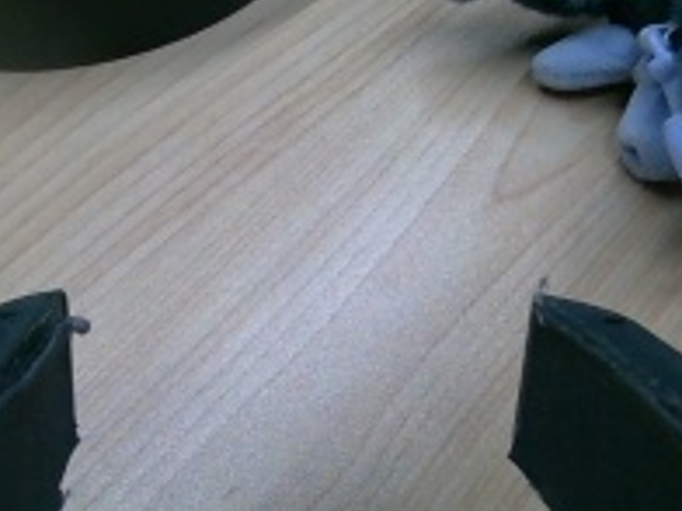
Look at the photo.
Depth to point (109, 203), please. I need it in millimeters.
171 millimeters
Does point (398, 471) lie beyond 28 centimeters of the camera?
no
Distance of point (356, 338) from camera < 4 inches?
no
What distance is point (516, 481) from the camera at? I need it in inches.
5.1 inches
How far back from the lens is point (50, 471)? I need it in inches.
3.3 inches
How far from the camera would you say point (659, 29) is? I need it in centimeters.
17.0 centimeters
